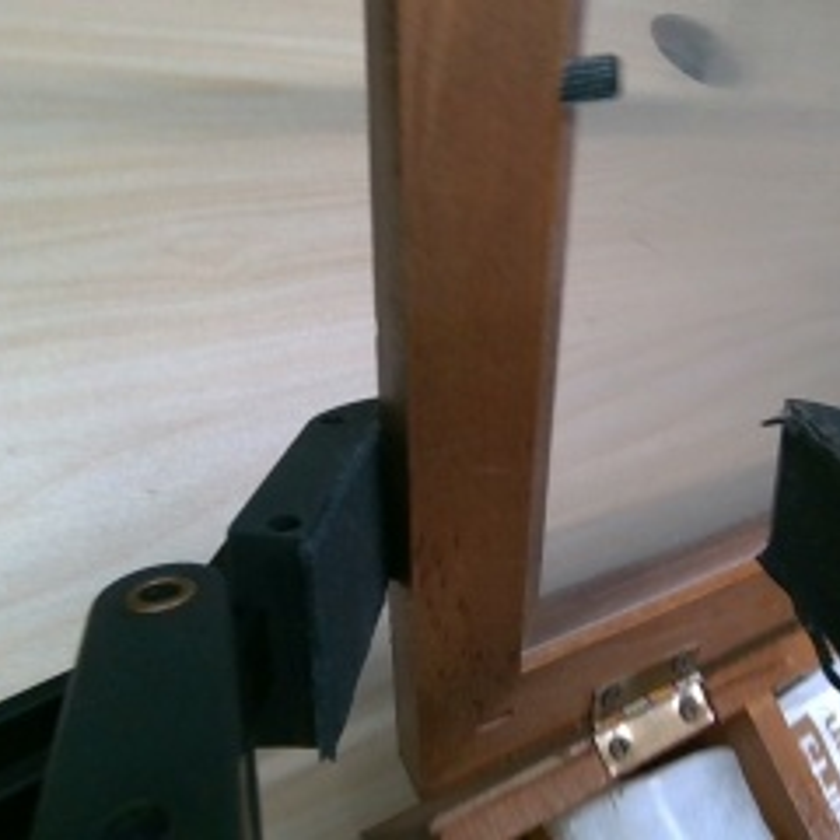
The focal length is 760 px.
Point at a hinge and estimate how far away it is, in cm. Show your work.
Position in the image: (652, 708)
Endpoints: (635, 677), (666, 751)
Apparent span = sqrt((666 - 635)^2 + (751 - 677)^2) = 80 px
True span: about 1.3 cm
Depth = focal length * true span / apparent span = 760 * 1.3 / 80 = 12.3 cm
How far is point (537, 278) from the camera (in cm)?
8.0
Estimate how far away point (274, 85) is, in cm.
23.8
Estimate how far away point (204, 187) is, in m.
0.210
